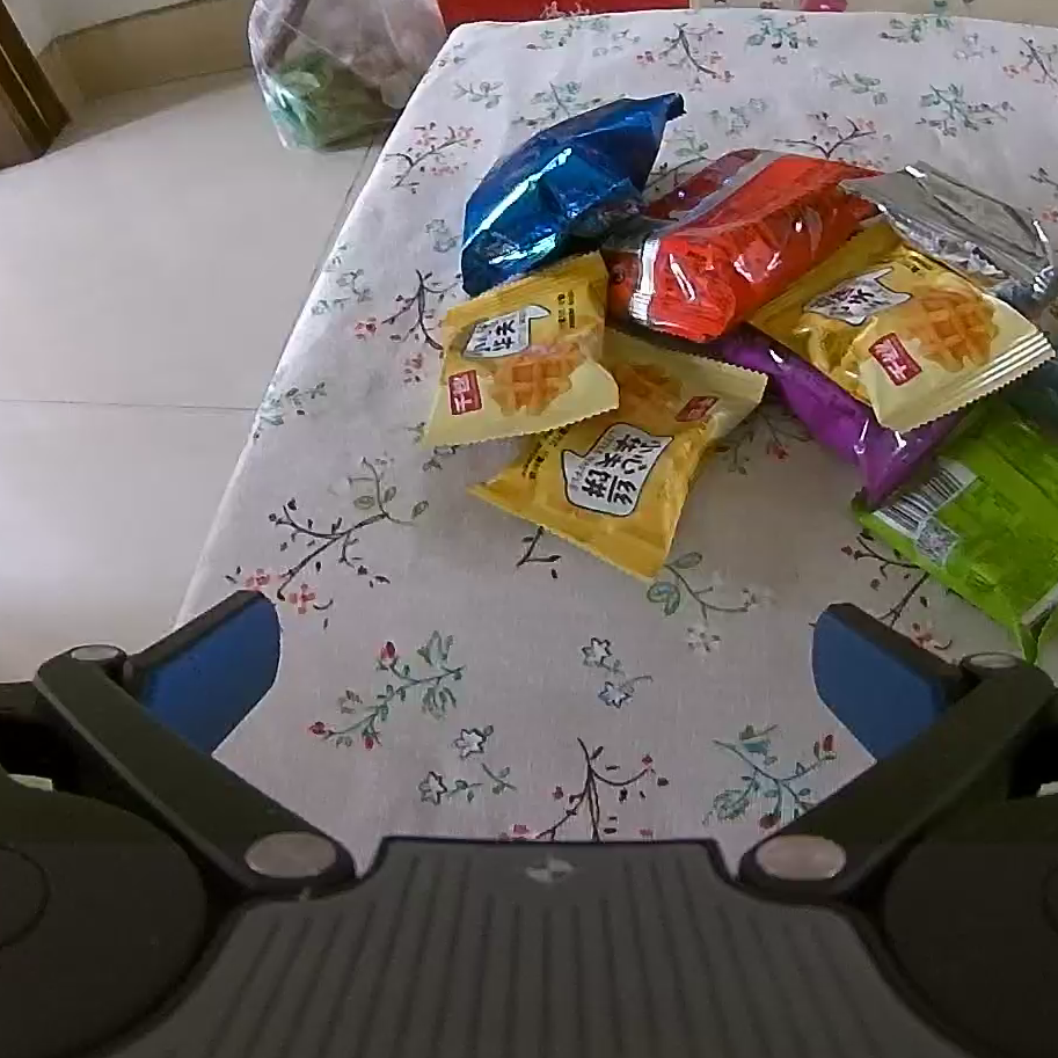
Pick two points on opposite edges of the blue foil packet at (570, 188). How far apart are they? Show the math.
Actual span ≈ 5.0 cm
Endpoints: (546, 128), (594, 246)
Span in pixels = √((594 - 546)² + (246 - 128)²) = 127 px
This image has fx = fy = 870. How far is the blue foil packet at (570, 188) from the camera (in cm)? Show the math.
Distance = focal length × actual span / span in pixels = 870 × 5.0 / 127 = 34.3 cm
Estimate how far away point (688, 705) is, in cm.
24.1
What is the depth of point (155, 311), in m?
0.83
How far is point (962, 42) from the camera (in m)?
0.41
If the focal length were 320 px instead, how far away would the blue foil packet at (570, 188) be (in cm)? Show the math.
Distance = focal length × actual span / span in pixels = 320 × 5.0 / 127 = 12.6 cm
